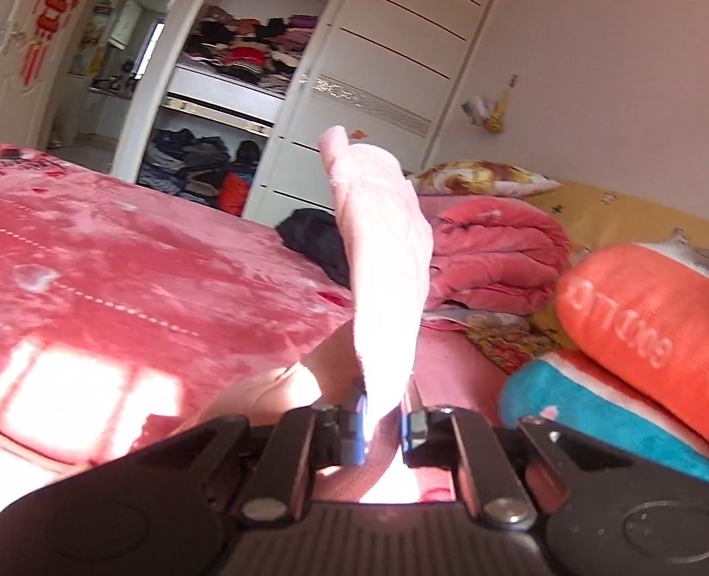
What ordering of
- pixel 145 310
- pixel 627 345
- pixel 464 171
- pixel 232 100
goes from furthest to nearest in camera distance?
pixel 232 100 → pixel 464 171 → pixel 145 310 → pixel 627 345

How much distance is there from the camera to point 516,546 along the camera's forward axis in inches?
1.80

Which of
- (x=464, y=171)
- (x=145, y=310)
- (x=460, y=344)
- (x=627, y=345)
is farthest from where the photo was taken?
(x=464, y=171)

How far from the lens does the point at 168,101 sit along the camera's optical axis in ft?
6.369

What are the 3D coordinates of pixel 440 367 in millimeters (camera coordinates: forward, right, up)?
(700, 149, -140)

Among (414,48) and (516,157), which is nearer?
(516,157)

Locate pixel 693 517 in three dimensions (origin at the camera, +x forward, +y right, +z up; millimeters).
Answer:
(39, 51, -36)

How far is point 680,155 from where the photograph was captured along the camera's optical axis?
0.790m

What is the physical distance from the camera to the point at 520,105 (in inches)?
62.93

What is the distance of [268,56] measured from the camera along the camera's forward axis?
206.2 cm

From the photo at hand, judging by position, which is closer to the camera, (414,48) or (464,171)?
(464,171)

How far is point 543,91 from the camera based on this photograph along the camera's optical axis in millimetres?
1461

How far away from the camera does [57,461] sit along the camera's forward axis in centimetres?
24.2

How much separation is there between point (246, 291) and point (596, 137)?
46.48 inches

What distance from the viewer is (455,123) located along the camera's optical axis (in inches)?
84.83

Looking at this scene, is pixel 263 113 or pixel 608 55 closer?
pixel 608 55

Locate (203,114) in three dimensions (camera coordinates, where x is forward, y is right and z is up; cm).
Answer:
(203.0, -85.2, 95.4)

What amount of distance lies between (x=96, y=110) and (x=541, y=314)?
4556 mm

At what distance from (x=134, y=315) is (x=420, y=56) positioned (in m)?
2.207

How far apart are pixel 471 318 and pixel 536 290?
226 millimetres

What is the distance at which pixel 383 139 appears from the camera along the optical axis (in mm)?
2218

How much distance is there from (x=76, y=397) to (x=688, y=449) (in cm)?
57.6

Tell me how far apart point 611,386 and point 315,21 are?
2.430 m
